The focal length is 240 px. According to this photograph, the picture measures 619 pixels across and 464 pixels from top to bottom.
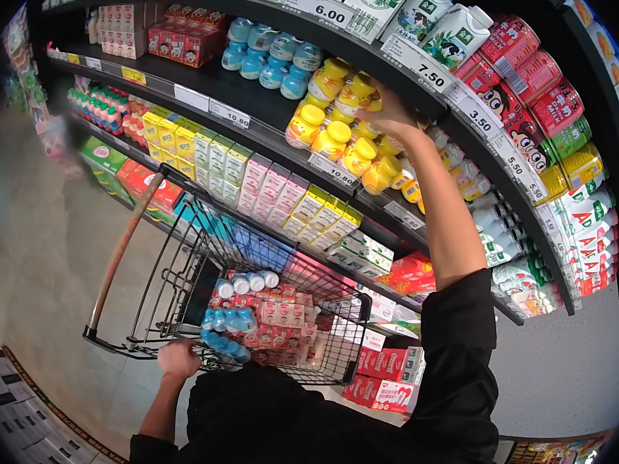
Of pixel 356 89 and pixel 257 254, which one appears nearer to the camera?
pixel 356 89

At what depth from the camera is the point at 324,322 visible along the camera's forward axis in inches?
51.98

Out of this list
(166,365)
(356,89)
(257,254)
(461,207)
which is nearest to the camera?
(461,207)

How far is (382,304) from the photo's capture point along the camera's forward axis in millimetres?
991

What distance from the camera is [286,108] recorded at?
1.560 ft

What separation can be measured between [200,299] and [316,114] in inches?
26.12

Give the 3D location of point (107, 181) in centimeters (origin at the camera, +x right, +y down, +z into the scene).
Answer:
(-101.3, -26.3, 85.6)

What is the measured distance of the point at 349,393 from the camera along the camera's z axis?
44.58 inches

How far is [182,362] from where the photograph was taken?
41.1 cm

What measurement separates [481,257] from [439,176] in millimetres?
115

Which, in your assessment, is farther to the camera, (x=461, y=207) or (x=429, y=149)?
(x=429, y=149)

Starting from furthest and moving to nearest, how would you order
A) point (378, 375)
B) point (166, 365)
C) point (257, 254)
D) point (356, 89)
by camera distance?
point (378, 375) > point (257, 254) > point (166, 365) > point (356, 89)

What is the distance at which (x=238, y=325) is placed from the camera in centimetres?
69.6

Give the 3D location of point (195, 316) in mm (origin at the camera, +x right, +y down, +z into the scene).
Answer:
(-382, 286, 700)

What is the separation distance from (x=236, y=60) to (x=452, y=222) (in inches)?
20.87

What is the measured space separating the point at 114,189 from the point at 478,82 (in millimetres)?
1403

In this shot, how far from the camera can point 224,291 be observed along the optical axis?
71.1 centimetres

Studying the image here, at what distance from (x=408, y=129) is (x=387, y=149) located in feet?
0.42

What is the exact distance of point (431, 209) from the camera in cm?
27.6

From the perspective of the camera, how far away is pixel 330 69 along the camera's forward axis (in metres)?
0.33

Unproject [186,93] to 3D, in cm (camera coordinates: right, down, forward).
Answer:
(-23.4, -26.7, 35.6)

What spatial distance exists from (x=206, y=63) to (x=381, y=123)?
437 millimetres

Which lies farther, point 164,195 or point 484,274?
point 164,195
